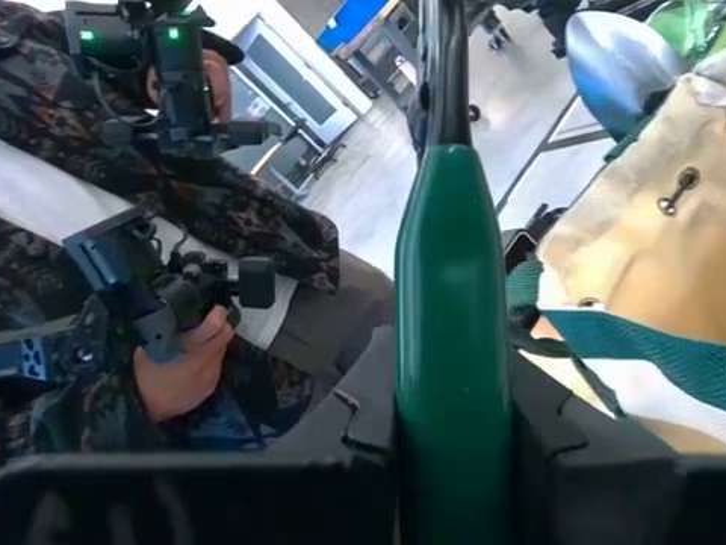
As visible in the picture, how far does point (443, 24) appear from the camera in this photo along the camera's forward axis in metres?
0.08

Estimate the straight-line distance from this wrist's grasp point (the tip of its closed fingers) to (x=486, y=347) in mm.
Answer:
43

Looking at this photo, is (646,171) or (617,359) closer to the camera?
(617,359)

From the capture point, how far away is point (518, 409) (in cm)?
7.0

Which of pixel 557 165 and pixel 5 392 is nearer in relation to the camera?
pixel 5 392

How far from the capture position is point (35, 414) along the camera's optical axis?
533 millimetres

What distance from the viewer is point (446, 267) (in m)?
0.07

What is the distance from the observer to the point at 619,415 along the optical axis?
0.576ft

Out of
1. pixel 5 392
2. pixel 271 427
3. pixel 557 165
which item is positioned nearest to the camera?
pixel 5 392

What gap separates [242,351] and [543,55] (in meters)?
3.44

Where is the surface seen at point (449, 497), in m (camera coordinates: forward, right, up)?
(0.066, 0.012, -0.030)

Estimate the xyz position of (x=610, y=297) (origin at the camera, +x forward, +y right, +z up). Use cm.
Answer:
(21.1, 11.0, -1.1)

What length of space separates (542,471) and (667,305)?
19.0cm

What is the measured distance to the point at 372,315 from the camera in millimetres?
810

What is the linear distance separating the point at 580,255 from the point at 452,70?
161 mm

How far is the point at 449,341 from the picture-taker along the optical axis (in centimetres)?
6.7

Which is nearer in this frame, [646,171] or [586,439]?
[586,439]

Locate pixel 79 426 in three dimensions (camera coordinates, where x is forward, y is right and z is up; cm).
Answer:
(53.1, -29.5, -16.1)

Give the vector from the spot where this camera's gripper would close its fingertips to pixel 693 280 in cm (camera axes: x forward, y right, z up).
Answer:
(10.7, 13.4, 1.4)

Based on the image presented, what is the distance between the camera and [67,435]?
52.8 cm

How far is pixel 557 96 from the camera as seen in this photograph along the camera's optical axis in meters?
2.75

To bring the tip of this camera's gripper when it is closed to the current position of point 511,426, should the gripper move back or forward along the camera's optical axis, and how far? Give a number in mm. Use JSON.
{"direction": "back", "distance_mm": 38}

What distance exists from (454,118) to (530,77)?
3618 millimetres

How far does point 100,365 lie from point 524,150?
2.55 m

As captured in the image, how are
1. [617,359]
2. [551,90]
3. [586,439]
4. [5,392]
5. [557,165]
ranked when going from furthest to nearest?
[551,90] > [557,165] > [5,392] > [617,359] > [586,439]

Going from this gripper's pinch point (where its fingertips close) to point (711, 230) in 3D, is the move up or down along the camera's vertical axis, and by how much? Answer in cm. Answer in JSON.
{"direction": "up", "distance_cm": 3.7}

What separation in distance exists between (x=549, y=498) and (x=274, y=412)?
669mm
